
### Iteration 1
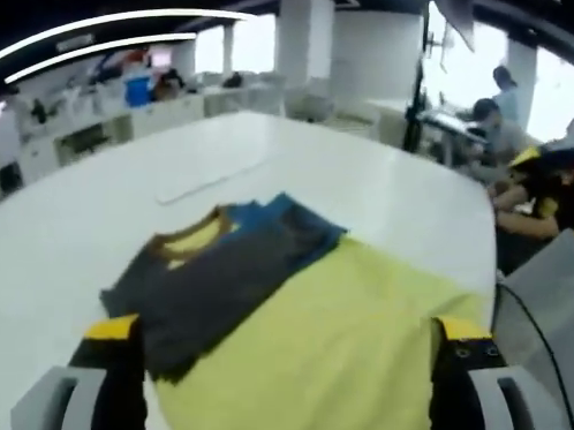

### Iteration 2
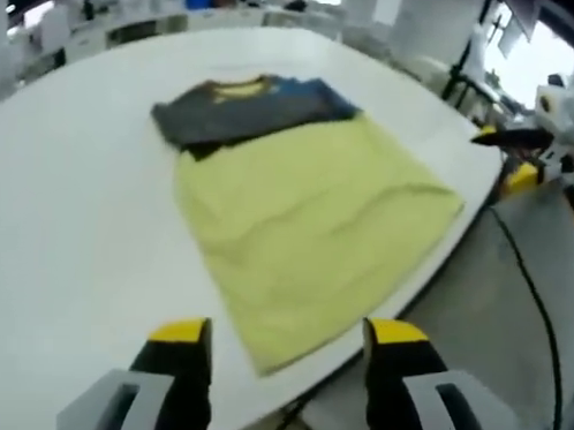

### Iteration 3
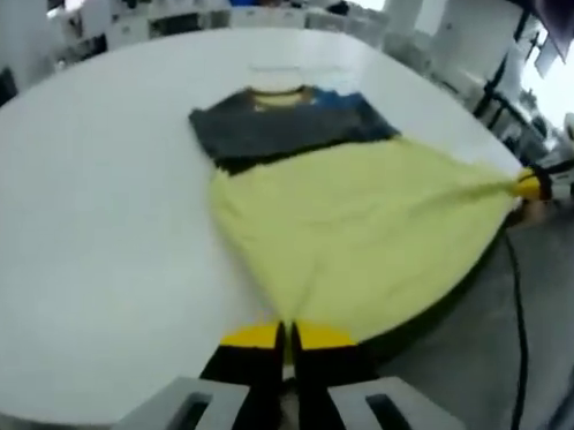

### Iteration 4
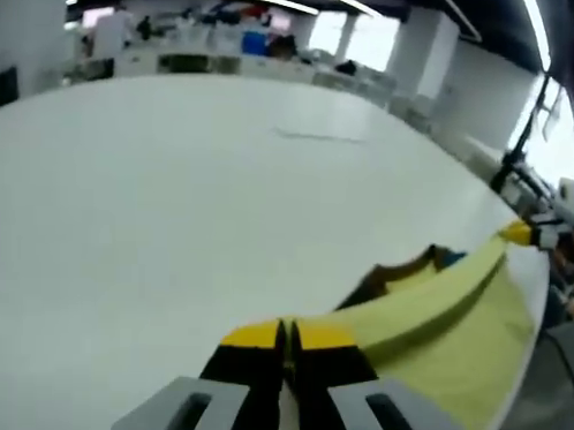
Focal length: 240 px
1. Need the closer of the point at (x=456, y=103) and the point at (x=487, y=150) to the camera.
point at (x=487, y=150)
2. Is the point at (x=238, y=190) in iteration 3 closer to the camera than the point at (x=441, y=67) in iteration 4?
Yes.
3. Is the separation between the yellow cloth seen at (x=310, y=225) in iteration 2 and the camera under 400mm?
Yes.
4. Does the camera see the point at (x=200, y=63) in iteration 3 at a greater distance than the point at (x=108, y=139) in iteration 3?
Yes.
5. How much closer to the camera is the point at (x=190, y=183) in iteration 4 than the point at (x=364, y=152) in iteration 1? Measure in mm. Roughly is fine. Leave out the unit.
439
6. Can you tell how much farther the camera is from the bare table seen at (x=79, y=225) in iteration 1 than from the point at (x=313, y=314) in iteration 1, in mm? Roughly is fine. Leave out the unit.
104
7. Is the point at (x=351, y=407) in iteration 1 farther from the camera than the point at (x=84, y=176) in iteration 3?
No.
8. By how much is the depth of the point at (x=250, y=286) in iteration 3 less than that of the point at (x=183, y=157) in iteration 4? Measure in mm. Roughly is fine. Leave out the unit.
106
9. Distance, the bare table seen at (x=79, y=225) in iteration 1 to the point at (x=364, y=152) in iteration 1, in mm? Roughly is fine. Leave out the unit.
775
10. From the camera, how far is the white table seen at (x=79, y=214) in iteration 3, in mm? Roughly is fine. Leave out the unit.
225
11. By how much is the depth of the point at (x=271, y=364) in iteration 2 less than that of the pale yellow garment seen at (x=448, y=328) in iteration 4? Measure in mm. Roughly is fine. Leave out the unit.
26
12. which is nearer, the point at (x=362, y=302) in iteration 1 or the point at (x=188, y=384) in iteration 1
point at (x=188, y=384) in iteration 1
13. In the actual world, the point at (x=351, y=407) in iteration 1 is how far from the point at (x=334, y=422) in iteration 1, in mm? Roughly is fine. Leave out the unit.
21
